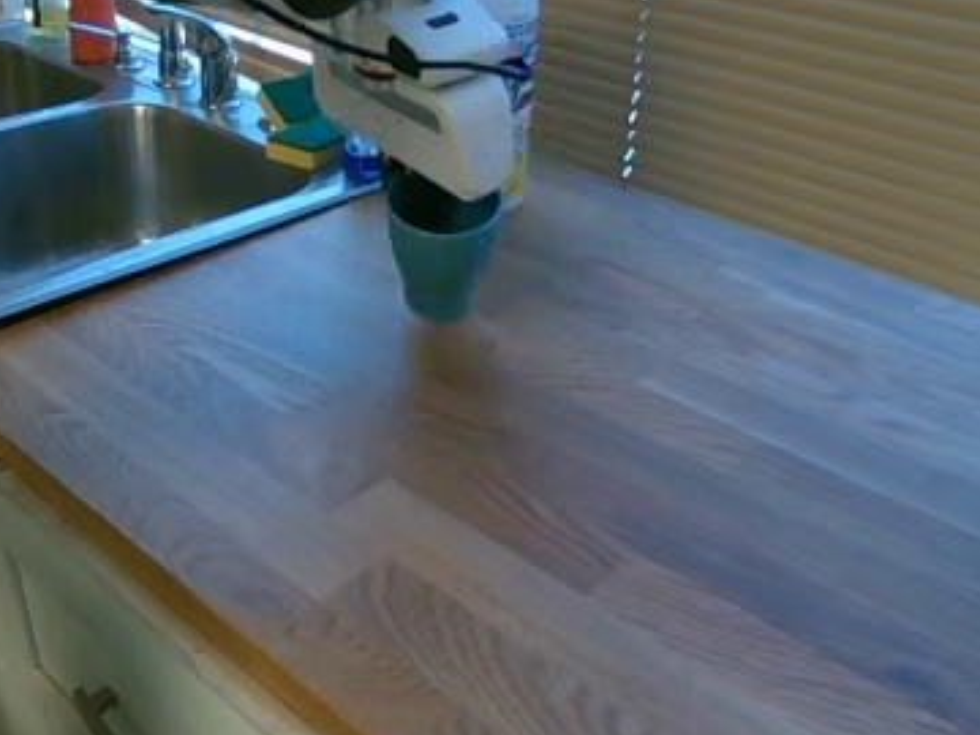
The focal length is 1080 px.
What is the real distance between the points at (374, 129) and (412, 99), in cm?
6.3
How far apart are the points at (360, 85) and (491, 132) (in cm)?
13.5
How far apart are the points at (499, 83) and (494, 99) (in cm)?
1.2
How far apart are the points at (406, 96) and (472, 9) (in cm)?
7.1
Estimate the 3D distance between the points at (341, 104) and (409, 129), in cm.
9.3
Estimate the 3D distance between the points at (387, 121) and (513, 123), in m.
0.104
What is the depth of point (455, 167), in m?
0.688
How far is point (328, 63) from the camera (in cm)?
78.3
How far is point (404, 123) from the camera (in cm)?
72.3
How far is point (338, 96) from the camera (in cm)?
79.0
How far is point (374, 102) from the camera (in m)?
0.747
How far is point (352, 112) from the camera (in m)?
0.782
